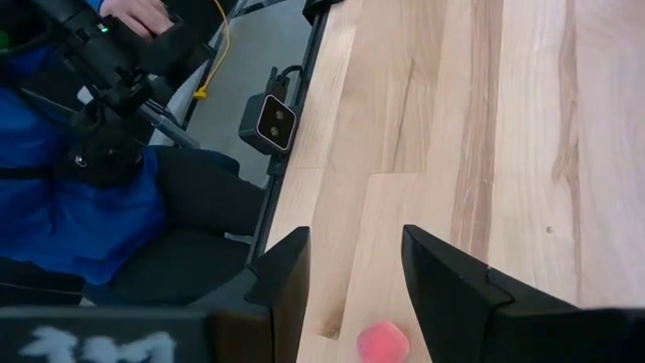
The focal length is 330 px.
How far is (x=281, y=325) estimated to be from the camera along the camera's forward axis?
0.217ft

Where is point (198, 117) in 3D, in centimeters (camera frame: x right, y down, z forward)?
(-82.5, -43.0, 212.7)

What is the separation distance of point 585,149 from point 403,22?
200 mm

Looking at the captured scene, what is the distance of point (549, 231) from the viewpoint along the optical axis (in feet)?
0.640

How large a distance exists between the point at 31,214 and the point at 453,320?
754 mm

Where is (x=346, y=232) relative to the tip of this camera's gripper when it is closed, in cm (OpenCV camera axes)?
(0.8, 2.2, 15.8)

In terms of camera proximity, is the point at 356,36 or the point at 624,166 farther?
the point at 356,36

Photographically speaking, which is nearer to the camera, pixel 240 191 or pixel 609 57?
pixel 609 57

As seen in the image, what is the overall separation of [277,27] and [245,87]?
1.449 feet

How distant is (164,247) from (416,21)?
70.5 centimetres

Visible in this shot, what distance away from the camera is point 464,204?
22.7cm

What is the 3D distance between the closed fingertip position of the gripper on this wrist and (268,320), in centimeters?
5.6

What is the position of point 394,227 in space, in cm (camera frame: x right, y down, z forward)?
(5.4, 3.4, 24.7)

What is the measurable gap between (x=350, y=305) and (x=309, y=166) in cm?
13.2

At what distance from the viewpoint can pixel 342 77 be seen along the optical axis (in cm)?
33.6

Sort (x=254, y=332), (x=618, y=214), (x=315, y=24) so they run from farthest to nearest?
(x=315, y=24) → (x=618, y=214) → (x=254, y=332)

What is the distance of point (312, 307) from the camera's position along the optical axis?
0.258 m

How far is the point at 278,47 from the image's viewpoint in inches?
76.07

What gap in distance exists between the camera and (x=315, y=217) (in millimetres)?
288

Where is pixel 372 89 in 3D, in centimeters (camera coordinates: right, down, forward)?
(4.6, -8.9, 30.9)

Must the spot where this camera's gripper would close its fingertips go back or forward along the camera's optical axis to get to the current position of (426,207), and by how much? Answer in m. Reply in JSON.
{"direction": "forward", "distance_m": 0.131}

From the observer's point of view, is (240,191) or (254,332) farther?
(240,191)

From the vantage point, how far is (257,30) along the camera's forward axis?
2146 millimetres

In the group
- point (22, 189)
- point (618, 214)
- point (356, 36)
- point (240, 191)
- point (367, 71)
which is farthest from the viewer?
point (240, 191)

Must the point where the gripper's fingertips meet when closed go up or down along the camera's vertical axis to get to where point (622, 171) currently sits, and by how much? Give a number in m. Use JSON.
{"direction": "up", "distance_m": 0.025}

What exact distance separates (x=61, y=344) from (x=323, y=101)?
0.320m

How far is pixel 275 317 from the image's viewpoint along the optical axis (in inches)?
2.42
